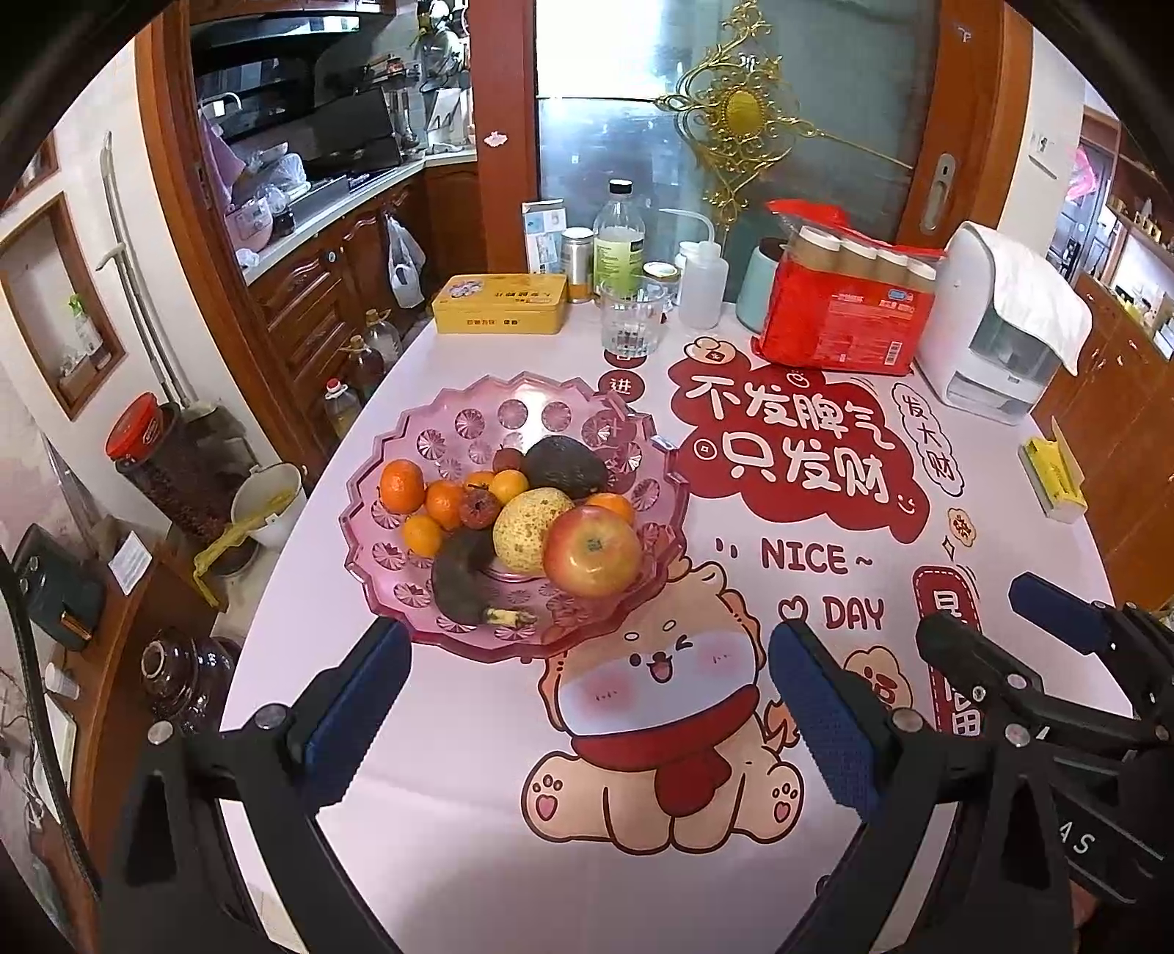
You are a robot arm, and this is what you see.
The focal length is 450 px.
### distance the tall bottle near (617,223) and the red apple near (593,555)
48.3 cm.

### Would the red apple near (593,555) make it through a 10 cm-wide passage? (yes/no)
Yes.

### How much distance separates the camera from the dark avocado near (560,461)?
36.6 cm.

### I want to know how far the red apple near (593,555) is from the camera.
28.7 cm.

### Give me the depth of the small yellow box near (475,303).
56.6 cm.

